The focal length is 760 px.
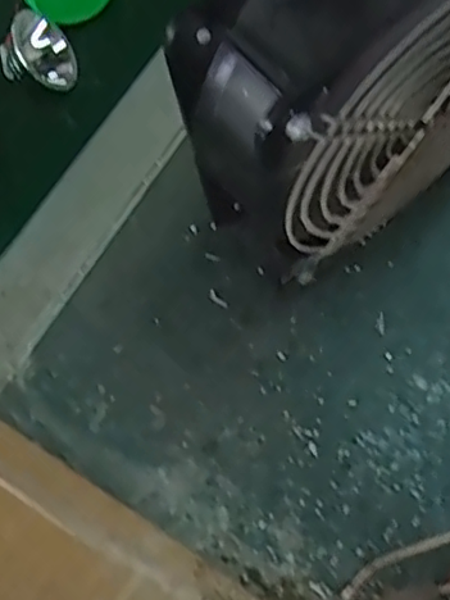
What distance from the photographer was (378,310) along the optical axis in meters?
0.343

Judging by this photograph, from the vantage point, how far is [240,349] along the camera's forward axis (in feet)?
1.128

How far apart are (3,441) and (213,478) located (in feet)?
0.303

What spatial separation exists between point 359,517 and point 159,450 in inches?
3.50

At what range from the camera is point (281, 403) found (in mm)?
335

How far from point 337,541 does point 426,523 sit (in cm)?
3.7

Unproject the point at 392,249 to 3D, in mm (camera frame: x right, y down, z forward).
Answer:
(78, -24, 350)

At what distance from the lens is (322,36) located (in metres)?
0.229

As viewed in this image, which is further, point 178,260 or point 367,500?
point 178,260

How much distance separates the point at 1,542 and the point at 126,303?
0.114m

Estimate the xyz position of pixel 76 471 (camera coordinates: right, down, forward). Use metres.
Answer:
(-0.063, 0.073, 0.329)

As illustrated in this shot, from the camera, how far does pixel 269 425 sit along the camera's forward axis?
13.12 inches

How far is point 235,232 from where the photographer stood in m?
0.359

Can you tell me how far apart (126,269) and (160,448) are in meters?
0.084

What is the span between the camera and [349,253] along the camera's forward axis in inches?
13.81

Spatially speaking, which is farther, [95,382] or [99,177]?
[99,177]

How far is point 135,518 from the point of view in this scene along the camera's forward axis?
12.55 inches

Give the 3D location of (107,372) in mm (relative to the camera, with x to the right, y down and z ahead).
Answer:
(-53, 33, 346)

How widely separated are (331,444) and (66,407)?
0.118 meters

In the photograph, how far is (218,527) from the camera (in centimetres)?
32.0
